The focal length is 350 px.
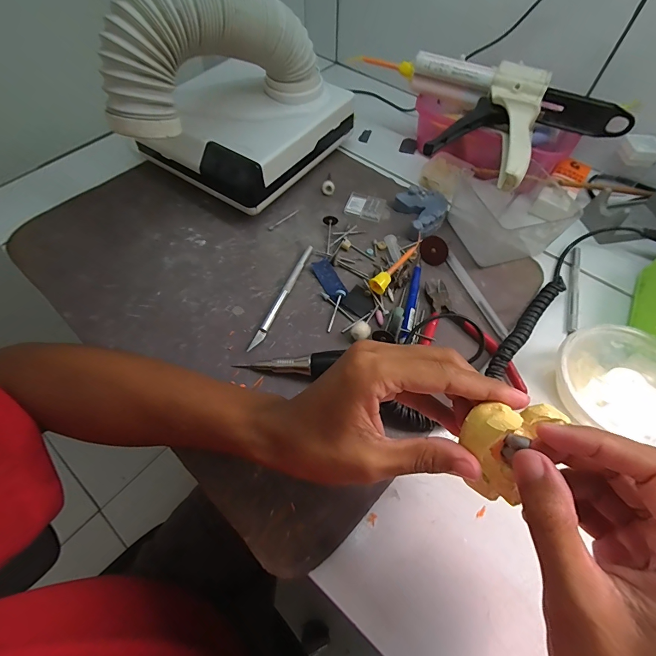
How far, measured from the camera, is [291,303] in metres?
0.356

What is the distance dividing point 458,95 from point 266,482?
0.488 metres

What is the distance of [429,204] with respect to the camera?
0.411 meters

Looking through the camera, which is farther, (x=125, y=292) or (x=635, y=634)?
(x=125, y=292)

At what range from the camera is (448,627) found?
9.25 inches

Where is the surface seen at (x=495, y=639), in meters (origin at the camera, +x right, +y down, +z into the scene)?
(0.111, 0.206, 0.232)

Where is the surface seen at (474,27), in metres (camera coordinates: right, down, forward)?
(0.233, -0.477, 0.557)

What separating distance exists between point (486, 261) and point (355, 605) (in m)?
0.332

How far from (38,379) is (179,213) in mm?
240

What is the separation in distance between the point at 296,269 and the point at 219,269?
0.085 meters

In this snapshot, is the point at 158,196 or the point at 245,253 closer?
the point at 245,253

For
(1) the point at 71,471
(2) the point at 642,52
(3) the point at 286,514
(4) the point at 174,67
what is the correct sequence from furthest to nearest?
(1) the point at 71,471
(2) the point at 642,52
(4) the point at 174,67
(3) the point at 286,514

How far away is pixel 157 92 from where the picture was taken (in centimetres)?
30.7

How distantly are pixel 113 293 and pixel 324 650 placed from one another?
2.862 ft

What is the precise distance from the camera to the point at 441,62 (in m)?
0.403

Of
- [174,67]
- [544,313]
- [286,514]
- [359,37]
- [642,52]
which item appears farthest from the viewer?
[359,37]

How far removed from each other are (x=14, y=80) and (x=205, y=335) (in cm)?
27.2

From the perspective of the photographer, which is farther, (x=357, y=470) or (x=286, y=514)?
(x=286, y=514)

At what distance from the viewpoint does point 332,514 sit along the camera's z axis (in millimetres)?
265

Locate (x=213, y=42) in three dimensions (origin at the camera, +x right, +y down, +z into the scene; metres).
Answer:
(-0.102, -0.255, 0.313)

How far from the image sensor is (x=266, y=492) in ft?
0.887

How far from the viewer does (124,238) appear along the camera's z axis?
399 millimetres

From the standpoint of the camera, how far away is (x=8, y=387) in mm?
259
